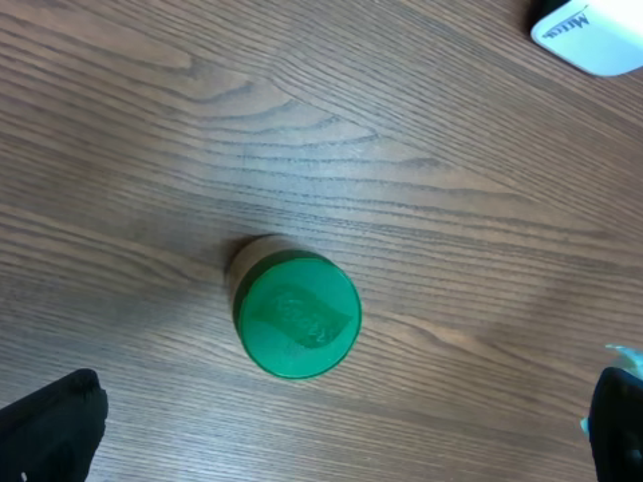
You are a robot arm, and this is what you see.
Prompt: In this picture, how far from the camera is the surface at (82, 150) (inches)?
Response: 10.3 in

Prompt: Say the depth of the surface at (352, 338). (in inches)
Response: 9.2 in

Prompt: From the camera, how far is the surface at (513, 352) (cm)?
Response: 37.0 cm

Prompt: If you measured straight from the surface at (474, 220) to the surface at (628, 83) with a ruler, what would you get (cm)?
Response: 18.3 cm

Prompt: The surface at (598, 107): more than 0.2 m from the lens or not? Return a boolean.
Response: true

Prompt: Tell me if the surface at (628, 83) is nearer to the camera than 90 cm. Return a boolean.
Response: true

